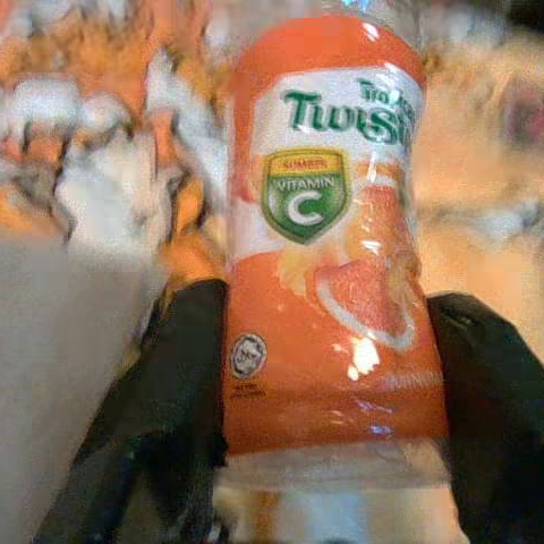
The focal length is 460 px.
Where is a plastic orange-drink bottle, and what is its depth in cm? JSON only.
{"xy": [332, 374], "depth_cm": 7.1}
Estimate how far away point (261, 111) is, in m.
0.099
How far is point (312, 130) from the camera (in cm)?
9.1
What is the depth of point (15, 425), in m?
0.162
